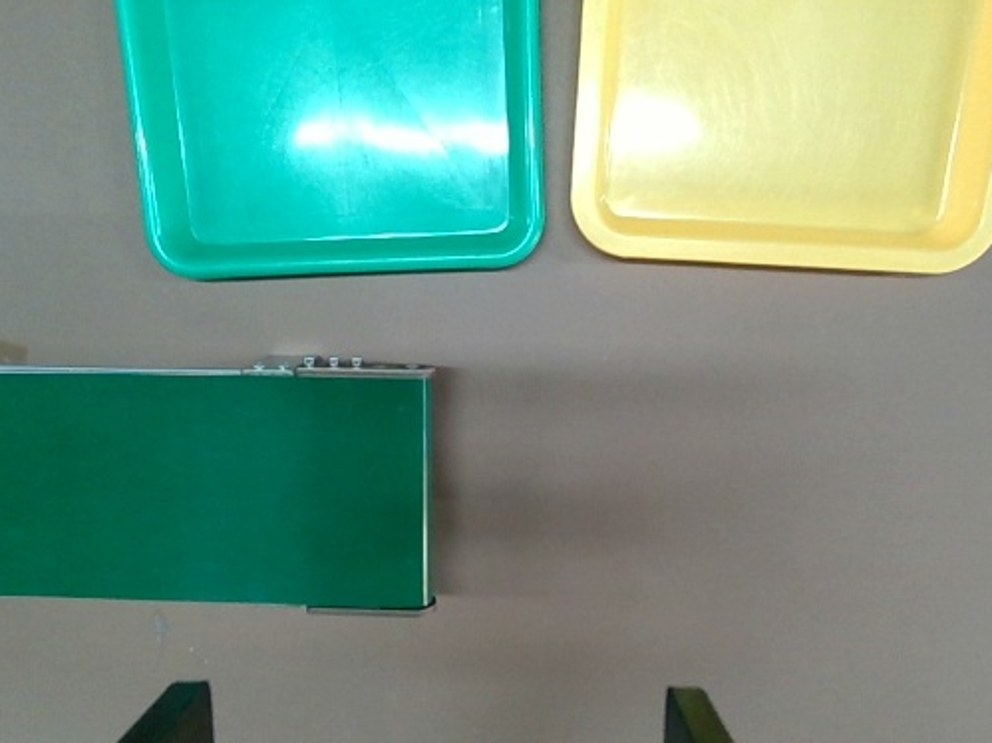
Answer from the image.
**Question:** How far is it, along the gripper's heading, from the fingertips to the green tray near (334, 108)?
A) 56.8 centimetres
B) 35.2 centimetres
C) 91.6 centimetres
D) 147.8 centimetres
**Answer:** B)

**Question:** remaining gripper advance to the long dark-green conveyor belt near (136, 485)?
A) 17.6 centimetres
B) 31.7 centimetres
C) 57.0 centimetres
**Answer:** B)

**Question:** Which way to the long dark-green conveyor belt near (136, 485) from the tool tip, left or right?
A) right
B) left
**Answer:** B)

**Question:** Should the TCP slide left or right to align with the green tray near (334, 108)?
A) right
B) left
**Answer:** B)

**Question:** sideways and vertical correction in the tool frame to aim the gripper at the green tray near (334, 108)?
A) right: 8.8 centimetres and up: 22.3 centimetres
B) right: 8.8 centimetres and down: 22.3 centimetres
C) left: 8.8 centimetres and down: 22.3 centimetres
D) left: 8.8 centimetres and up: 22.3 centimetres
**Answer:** D)

